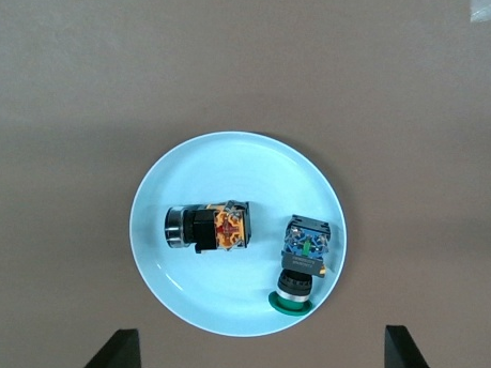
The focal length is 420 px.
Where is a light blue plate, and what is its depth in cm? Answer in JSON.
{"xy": [217, 291], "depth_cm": 38.2}
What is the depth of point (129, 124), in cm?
35.5
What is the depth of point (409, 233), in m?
0.361
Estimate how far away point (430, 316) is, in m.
0.377
